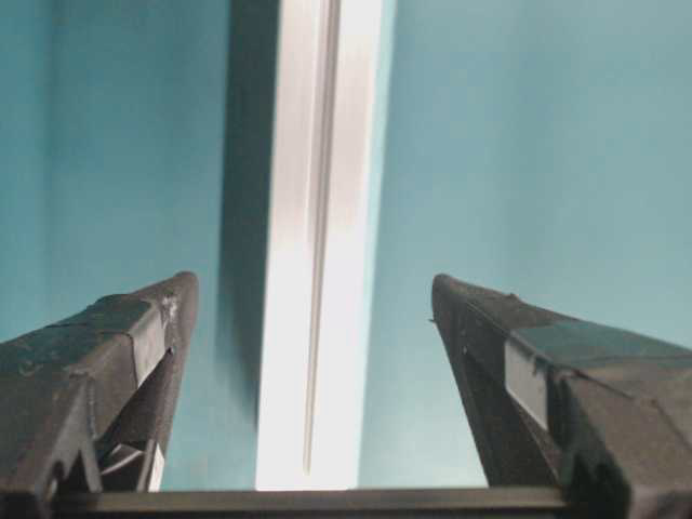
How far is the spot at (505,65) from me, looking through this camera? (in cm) approx. 27.2 cm
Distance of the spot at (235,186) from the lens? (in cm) approx. 27.0 cm
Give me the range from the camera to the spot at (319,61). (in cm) approx. 25.3 cm
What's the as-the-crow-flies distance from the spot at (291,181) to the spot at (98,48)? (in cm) approx. 9.1 cm
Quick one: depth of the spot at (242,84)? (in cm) approx. 26.3 cm
